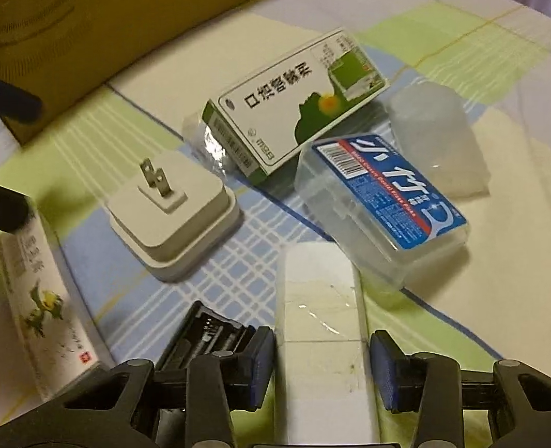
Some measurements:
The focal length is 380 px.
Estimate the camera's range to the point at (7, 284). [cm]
About 18.3 cm.
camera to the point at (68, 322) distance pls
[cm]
About 16.6 cm.
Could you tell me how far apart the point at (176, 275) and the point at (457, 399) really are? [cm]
About 16.4 cm.
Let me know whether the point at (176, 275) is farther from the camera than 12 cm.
Yes.
